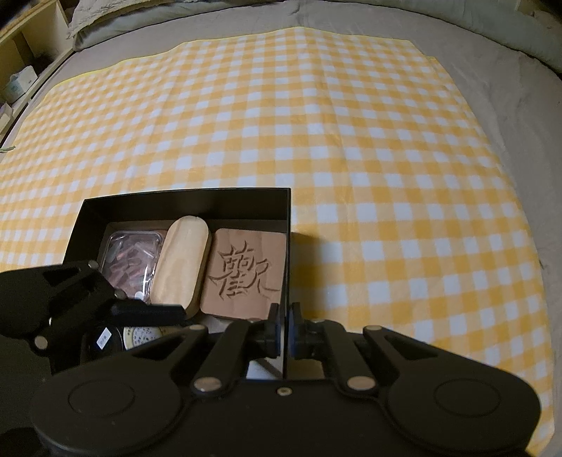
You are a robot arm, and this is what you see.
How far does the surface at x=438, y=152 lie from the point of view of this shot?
Somewhere near 27.9 centimeters.

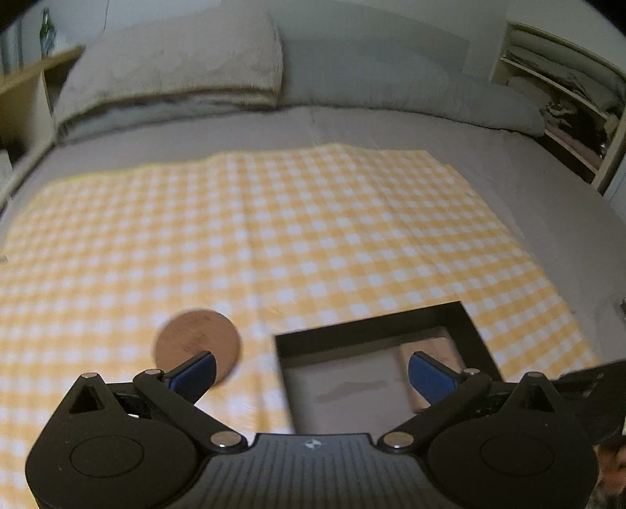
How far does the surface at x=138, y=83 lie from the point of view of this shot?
Somewhere near 55.0 centimeters.

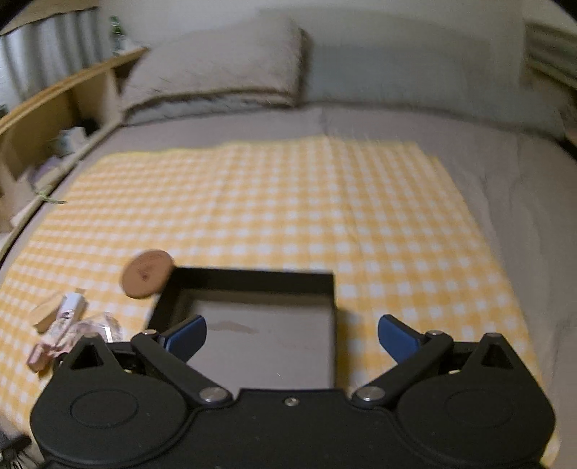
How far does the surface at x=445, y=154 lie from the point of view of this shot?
Somewhere near 62.2 centimeters.

